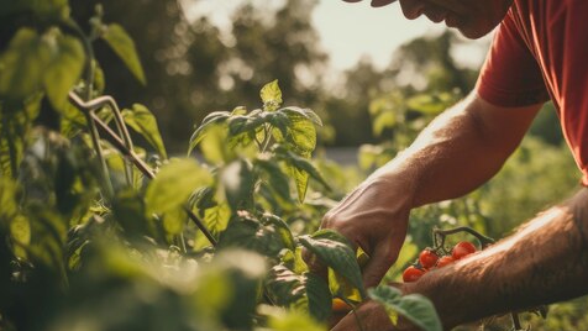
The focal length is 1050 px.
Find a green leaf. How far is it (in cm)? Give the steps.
Location: (63, 69)
Edge pixels: (54, 108), (72, 36)
Span in pixels = √((72 − 54)² + (108 − 36)²) = 74 px
Physical span ≈ 6.5 cm
Distance from the camera = focal length × physical span / span in pixels = 1050 × 6.5 / 74 = 92.2 cm
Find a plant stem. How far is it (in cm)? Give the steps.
Location: (466, 230)
Edge pixels: (434, 231), (494, 240)
Span in pixels = √((494 − 434)² + (240 − 231)²) = 61 px
Physical span ≈ 8.0 cm
Distance from the camera = focal length × physical span / span in pixels = 1050 × 8.0 / 61 = 137.7 cm
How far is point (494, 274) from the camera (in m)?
1.173
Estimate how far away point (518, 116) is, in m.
1.626
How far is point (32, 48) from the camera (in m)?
0.917
